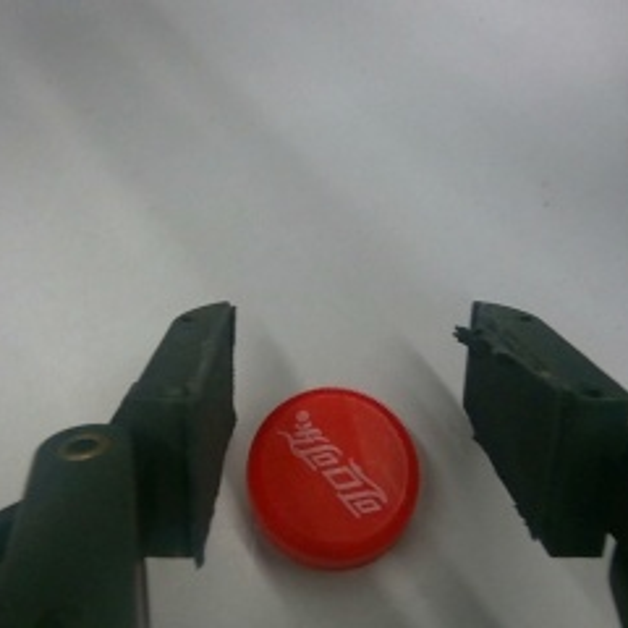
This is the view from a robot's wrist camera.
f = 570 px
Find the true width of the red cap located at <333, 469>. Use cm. roughly 2.8 centimetres
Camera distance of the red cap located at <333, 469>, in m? roughly 0.092 metres
